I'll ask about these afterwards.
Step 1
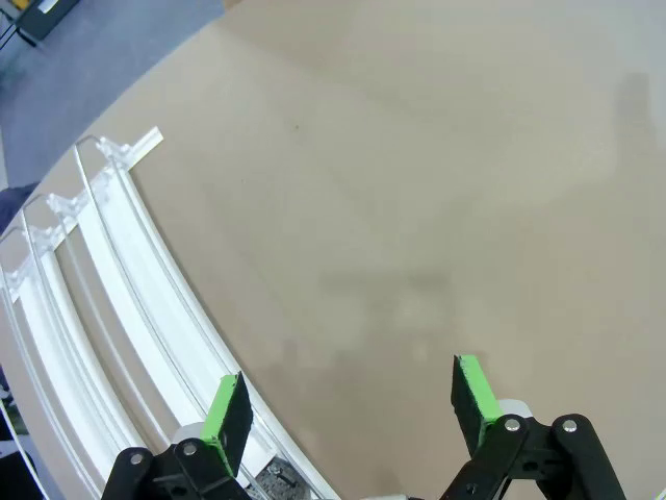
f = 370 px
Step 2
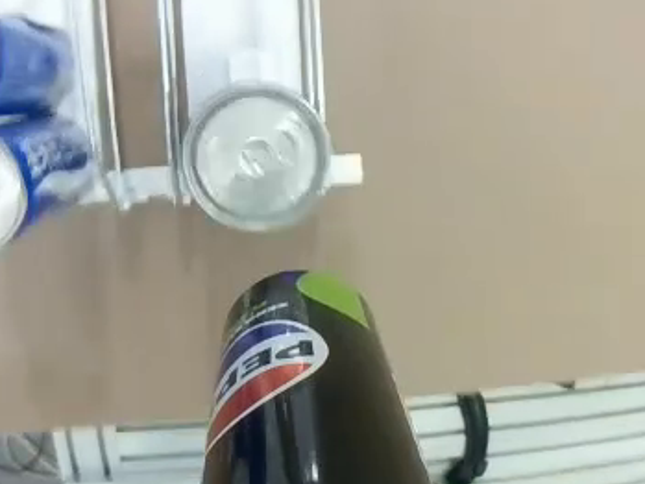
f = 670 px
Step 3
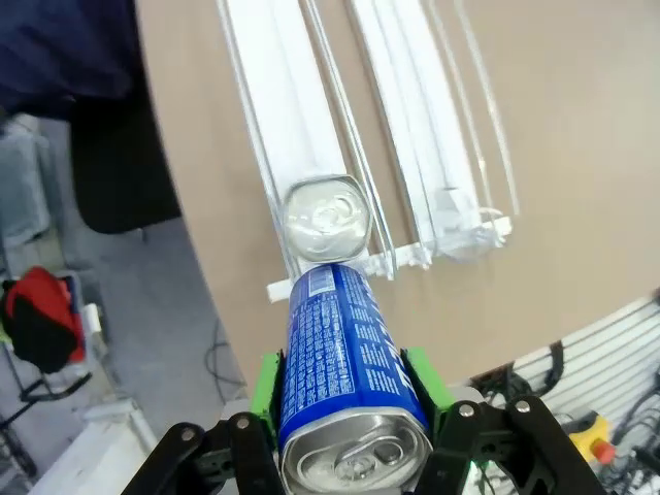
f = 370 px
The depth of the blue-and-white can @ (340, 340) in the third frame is 0.135 m.
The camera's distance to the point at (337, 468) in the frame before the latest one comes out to 0.122 m.
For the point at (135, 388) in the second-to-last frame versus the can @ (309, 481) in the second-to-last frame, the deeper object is the point at (135, 388) in the second-to-last frame.
